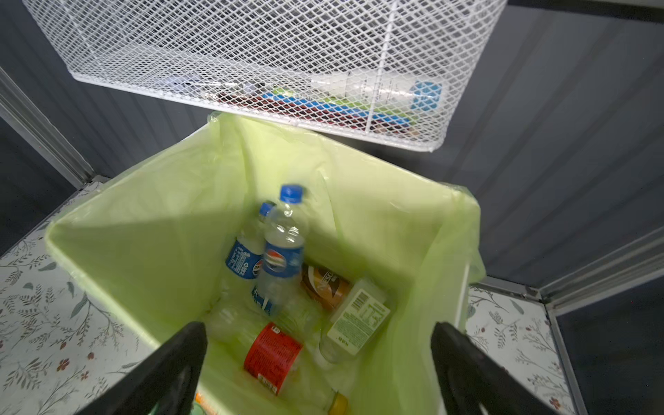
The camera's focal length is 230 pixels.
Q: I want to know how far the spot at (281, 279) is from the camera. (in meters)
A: 0.362
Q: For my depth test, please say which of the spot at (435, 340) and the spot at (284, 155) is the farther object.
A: spot at (284, 155)
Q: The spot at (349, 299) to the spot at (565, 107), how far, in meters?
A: 0.344
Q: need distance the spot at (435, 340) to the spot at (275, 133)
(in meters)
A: 0.247
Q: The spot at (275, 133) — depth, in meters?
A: 0.278
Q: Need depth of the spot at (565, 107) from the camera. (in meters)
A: 0.260
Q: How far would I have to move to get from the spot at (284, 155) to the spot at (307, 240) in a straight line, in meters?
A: 0.160
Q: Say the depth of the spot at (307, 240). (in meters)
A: 0.401
